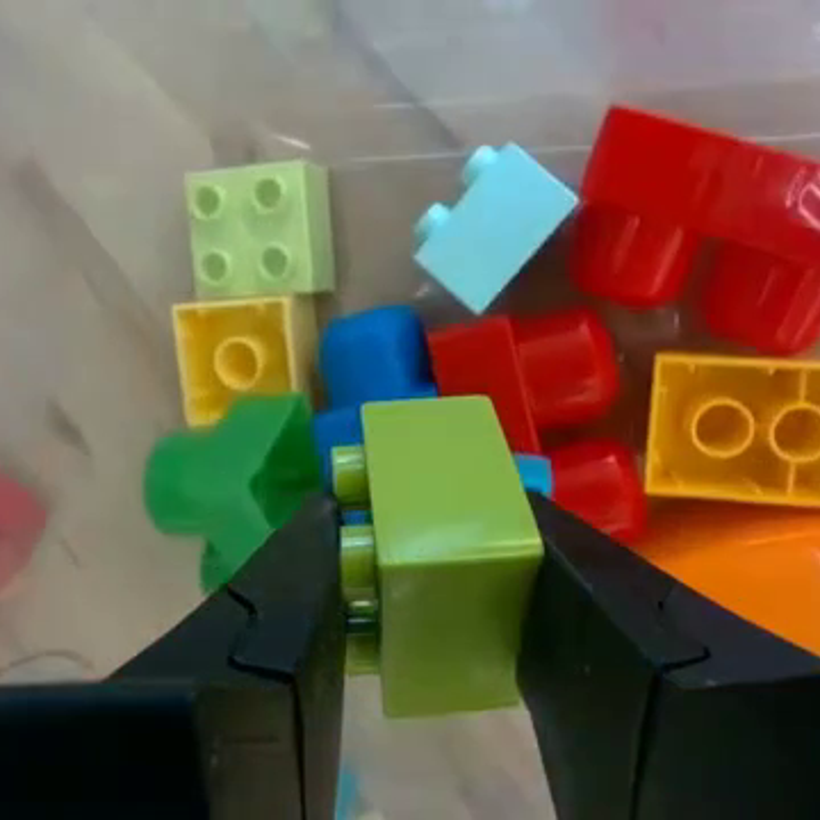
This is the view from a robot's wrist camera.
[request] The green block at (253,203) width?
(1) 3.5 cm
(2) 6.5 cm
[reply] 1
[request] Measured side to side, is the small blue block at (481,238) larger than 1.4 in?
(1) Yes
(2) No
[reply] 2
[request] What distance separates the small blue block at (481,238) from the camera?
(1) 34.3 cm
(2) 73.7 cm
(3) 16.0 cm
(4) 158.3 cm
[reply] 3
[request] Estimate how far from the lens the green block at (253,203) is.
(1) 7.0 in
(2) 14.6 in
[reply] 1
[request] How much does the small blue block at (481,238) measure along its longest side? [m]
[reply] 0.032 m
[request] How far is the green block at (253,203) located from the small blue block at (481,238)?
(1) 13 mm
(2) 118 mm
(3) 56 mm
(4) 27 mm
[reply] 3
